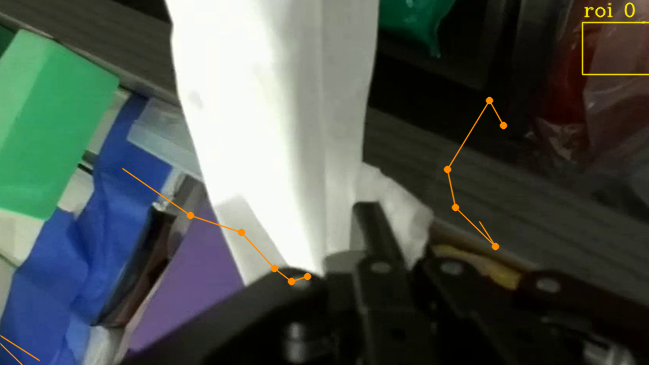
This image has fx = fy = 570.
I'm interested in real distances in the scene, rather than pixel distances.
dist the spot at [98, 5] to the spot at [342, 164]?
5.2 in

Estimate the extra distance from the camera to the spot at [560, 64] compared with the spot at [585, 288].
7.7 in

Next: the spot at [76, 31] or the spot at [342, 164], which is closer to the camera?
the spot at [342, 164]

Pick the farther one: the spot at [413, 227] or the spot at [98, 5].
the spot at [98, 5]

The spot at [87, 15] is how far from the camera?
9.0 in

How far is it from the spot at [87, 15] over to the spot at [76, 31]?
0.3 in

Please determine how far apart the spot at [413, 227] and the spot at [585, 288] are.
1.7 in

